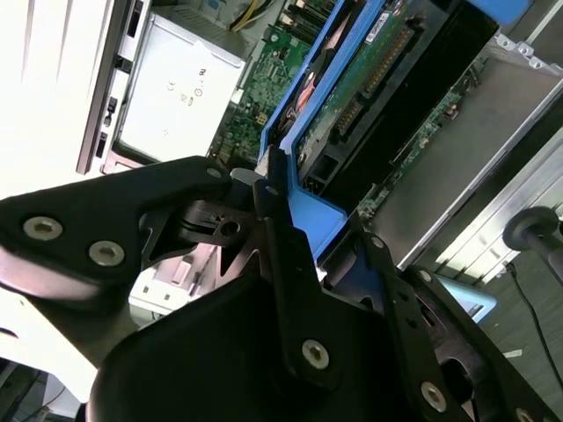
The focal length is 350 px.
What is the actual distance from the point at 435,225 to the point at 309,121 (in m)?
0.245

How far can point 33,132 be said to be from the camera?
0.474 m

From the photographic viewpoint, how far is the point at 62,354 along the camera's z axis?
6.4cm

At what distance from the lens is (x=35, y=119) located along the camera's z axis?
0.464 m

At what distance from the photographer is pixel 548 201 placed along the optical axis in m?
0.524

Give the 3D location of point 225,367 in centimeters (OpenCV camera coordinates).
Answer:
(-1.0, 2.8, 6.2)

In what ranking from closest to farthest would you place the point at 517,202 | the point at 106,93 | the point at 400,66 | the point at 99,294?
the point at 99,294
the point at 400,66
the point at 106,93
the point at 517,202

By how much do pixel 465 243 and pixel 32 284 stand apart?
2.012 ft

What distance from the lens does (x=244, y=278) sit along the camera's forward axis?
83mm

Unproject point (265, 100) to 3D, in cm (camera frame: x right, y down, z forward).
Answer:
(-1.9, -13.5, 43.3)

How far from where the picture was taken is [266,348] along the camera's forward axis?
2.70 inches

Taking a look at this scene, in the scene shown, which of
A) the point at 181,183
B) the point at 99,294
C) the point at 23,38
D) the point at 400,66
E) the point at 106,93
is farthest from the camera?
the point at 23,38

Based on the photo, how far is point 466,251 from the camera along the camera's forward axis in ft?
1.882

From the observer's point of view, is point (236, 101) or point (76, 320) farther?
point (236, 101)

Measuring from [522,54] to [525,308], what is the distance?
2.013 meters

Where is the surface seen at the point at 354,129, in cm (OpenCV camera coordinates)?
(2.7, -2.9, 12.9)

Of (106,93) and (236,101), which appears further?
(236,101)

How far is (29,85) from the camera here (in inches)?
17.39

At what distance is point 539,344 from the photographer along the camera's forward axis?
197.4cm

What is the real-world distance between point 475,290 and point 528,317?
66.30 inches

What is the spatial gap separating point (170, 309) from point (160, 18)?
1.728 ft

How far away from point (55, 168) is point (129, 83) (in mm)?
302

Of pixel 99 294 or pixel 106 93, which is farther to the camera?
pixel 106 93
